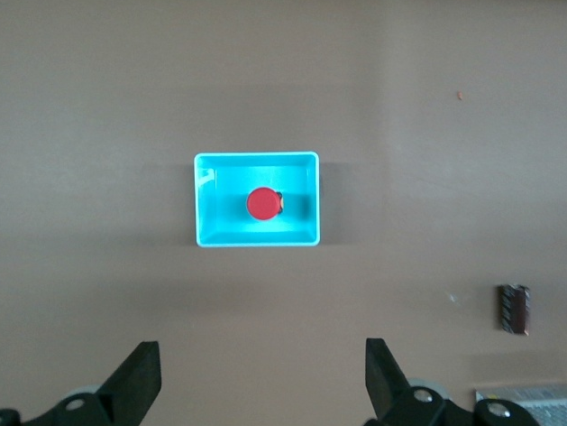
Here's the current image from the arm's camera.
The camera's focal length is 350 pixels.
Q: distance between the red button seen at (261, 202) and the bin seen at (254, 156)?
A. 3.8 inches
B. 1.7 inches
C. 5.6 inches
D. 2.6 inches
D
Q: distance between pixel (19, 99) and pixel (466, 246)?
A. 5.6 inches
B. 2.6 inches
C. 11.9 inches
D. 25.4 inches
D
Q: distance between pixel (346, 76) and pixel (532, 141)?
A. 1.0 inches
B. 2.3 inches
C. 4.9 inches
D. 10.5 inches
D
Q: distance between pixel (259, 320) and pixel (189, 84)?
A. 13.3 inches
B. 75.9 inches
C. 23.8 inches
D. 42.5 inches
A
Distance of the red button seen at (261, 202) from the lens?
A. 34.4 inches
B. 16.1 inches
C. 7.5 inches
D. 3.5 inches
B
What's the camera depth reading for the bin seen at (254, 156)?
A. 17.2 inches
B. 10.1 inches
A
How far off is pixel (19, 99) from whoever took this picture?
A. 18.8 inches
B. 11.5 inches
A
